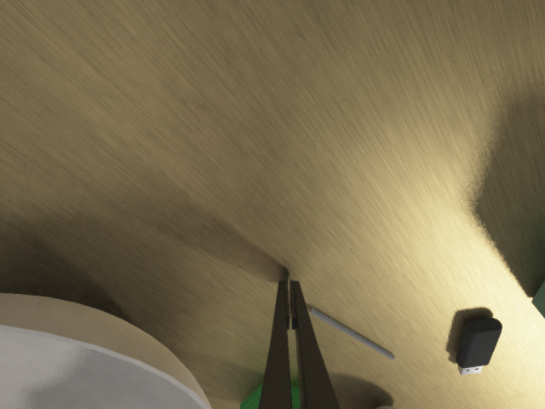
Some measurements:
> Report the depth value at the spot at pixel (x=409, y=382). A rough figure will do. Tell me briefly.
About 221 millimeters from the camera.
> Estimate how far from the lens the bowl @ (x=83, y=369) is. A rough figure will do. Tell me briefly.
Estimated at 184 millimeters.
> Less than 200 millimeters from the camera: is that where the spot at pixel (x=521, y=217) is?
yes
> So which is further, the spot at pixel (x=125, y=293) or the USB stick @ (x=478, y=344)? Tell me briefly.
The USB stick @ (x=478, y=344) is further away.
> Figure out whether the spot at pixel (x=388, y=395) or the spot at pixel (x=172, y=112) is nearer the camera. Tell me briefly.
Going with the spot at pixel (x=172, y=112).
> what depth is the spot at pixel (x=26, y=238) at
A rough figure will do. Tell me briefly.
That's 130 millimeters.
